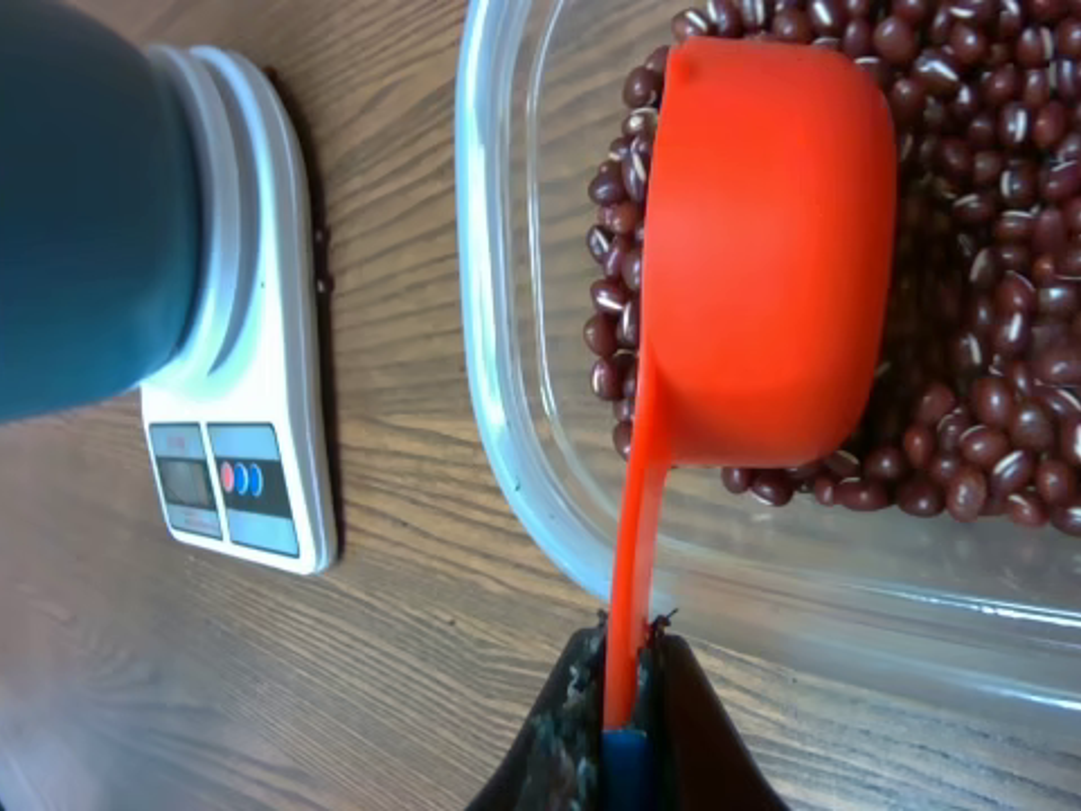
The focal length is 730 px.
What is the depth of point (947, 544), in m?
0.147
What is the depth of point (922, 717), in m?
0.152
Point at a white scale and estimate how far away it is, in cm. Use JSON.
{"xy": [230, 397], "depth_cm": 30.2}
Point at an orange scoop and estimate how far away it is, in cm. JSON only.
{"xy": [771, 181], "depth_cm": 9.2}
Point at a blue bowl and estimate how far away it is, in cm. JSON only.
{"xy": [64, 176], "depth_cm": 22.1}
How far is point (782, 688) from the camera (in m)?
0.173
